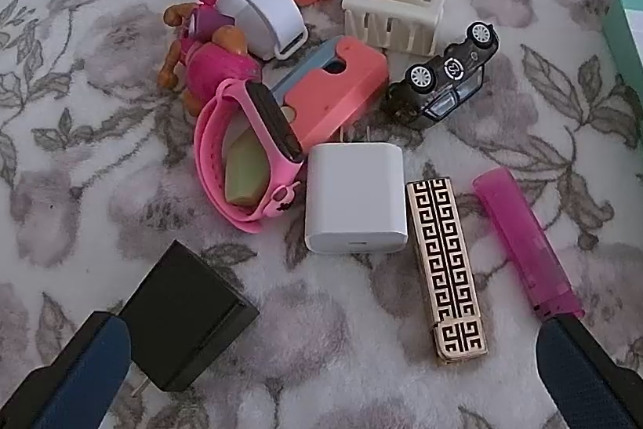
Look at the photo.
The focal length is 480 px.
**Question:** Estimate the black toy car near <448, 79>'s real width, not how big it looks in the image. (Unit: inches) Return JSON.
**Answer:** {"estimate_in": 1.0}

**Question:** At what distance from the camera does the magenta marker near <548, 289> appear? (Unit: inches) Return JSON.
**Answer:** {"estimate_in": 7.5}

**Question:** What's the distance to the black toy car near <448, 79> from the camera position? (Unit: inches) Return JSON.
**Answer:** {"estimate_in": 8.5}

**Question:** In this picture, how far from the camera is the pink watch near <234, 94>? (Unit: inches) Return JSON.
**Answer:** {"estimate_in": 8.1}

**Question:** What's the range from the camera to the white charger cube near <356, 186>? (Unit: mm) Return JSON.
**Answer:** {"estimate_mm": 198}

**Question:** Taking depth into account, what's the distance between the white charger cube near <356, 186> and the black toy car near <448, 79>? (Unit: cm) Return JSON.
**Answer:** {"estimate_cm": 6.9}

